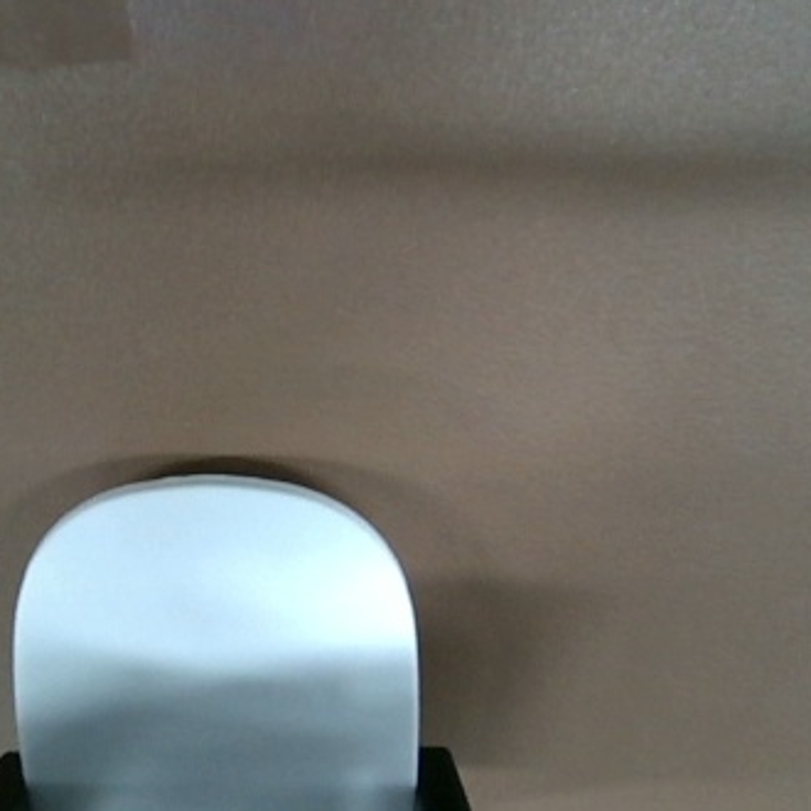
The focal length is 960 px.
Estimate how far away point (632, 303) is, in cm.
12.2
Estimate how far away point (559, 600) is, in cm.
14.4
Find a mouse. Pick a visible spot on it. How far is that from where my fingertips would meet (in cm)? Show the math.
Where the fingertips would meet: pixel (228, 793), depth ≈ 16.4 cm
Mouse: pixel (217, 625), depth ≈ 13.3 cm
Ahead = object depth − fingertip depth = 13.3 − 16.4 = -3.1 cm
Right of the fingertips ≈ 0.1 cm
Down from the fingertips ≈ -3.6 cm
Distance = √(ahead² + right² + down²) = √((-3.1)² + 0.1² + (-3.6)²) = 4.8 cm
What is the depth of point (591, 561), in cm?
14.1
